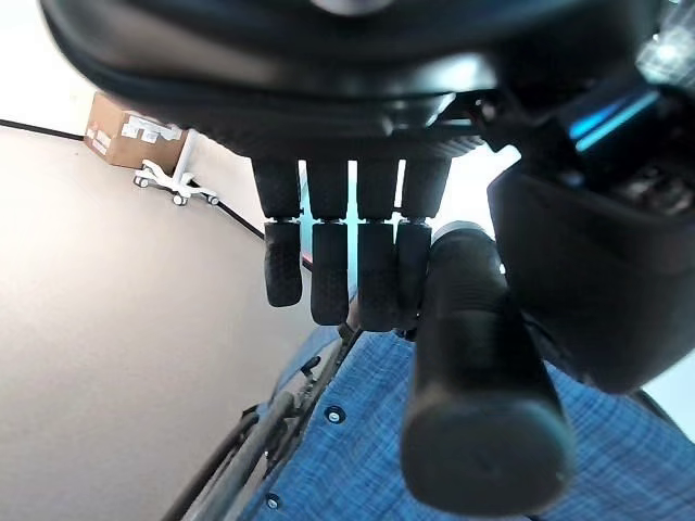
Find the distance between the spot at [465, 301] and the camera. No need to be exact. Around 0.08 m.
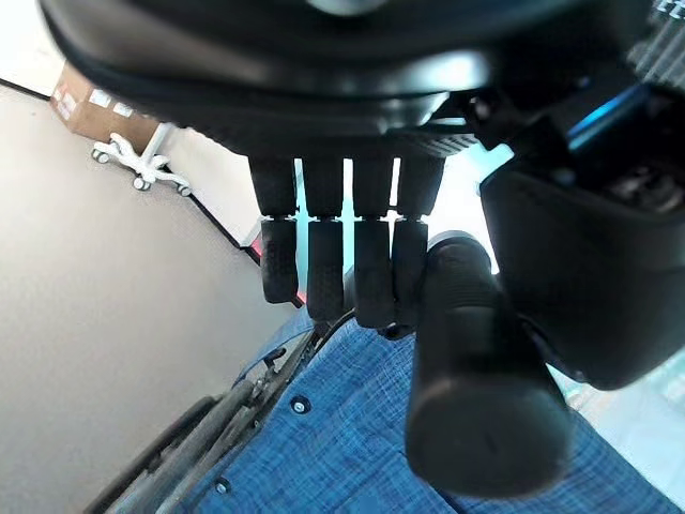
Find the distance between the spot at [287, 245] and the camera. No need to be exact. Around 0.11 m.
